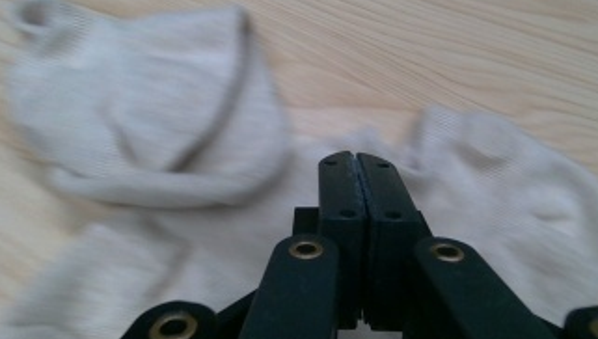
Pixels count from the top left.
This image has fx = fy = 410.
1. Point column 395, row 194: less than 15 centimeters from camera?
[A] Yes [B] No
[A] Yes
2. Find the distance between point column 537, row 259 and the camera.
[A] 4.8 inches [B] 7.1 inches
[A] 4.8 inches
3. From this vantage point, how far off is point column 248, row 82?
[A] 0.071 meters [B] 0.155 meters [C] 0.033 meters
[B] 0.155 meters
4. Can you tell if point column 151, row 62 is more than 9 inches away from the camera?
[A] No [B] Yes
[A] No
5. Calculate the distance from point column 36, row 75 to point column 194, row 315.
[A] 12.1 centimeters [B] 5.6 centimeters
[A] 12.1 centimeters
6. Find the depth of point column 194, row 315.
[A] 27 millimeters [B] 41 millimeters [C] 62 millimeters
[C] 62 millimeters
